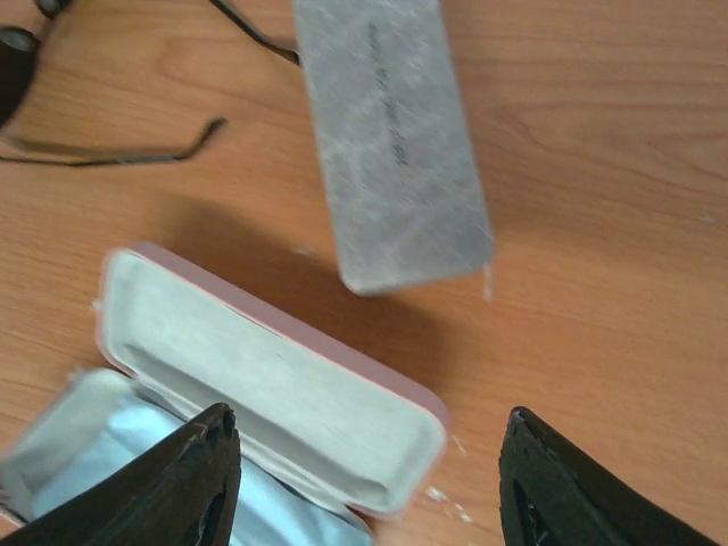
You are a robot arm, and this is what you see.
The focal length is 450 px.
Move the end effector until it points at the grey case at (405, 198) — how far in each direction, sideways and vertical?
Move 1.5 centimetres to the right and 1.3 centimetres up to align with the grey case.
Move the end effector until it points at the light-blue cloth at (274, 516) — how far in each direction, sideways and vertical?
Move 4.2 centimetres to the left and 11.6 centimetres down to align with the light-blue cloth.
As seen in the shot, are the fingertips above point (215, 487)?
Yes.
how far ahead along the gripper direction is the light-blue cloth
5.4 centimetres.
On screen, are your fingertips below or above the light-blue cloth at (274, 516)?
In the image, the fingertips are above the light-blue cloth at (274, 516).
